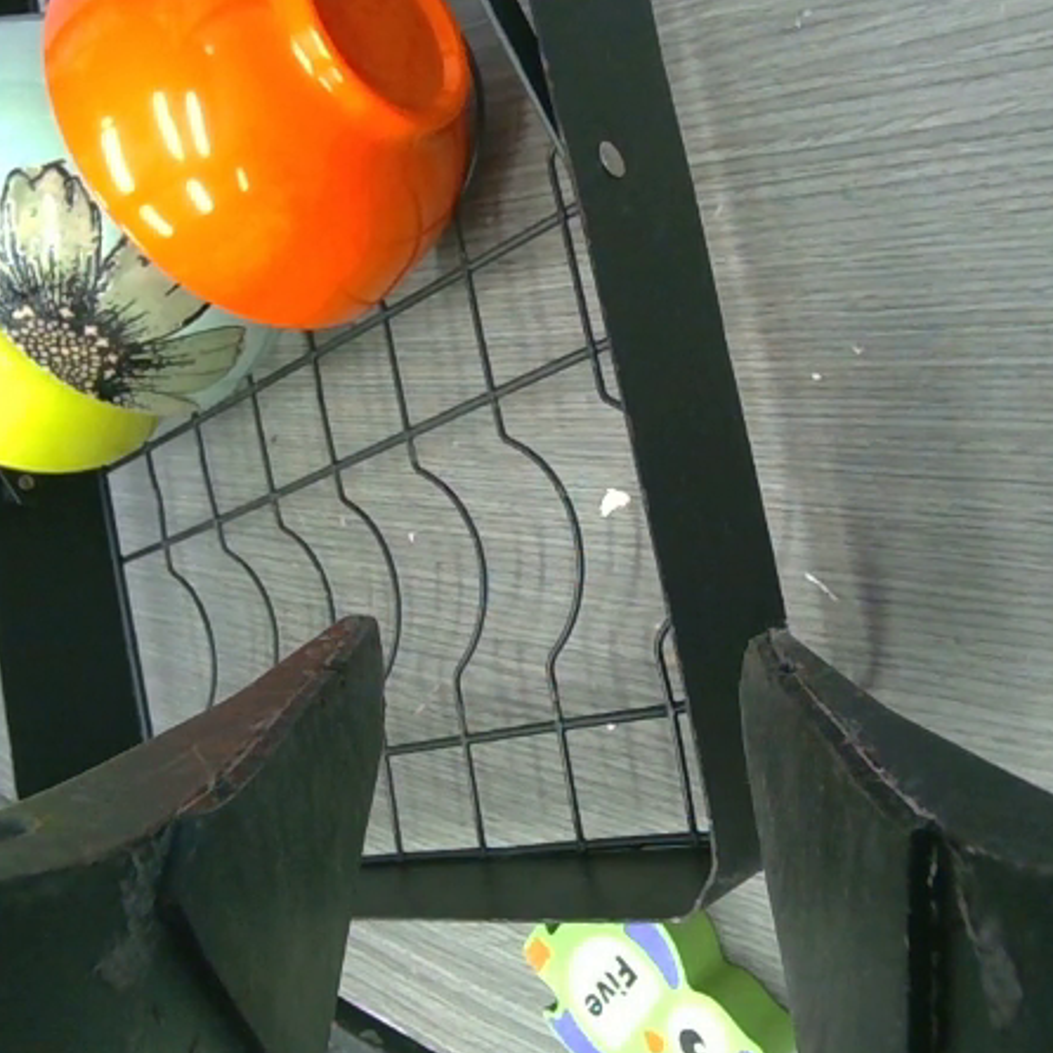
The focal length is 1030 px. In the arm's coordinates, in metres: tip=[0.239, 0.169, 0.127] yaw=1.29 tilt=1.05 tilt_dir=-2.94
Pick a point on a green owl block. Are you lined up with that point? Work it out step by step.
Green owl block: pixel (664, 1014)
Going straight down, the gripper lands at: (873, 602)
Gap right in the image ≈ -0.049 m
Gap up in the image ≈ -0.107 m
Image right, in the arm's axes = (cos(yaw), sin(yaw)) = (cos(1.29), sin(1.29)) = (0.277, 0.961)
Image up, in the arm's axes = (-sin(yaw), cos(yaw)) = (-0.961, 0.277)
Move = gap right × image right + gap up × image up = -0.049 × (0.277, 0.961) + (-0.107) × (-0.961, 0.277) = (0.089, -0.077) m
New position = tip + move = (0.239, 0.169) + (0.089, -0.077) = (0.328, 0.092) m
Length of the move = √(0.089² + (-0.077)²) = 0.118 m
Lined up (within 0.02 m)? 0.118 ≥ 0.02, so no
